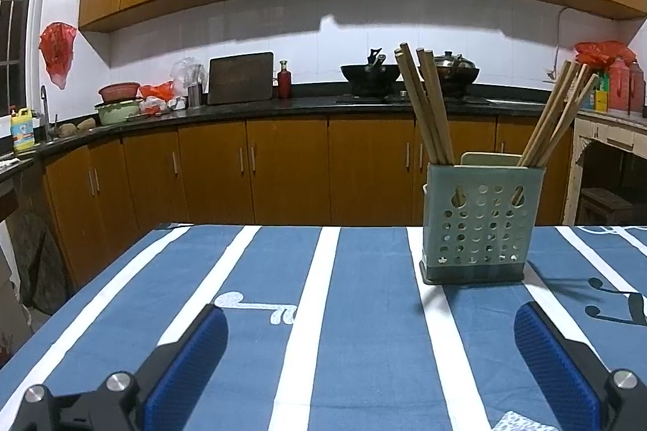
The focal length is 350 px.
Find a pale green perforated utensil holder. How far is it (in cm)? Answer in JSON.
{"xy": [476, 234], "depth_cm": 38.4}
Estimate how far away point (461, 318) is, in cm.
34.1
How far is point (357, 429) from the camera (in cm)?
21.6
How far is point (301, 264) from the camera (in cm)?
44.9
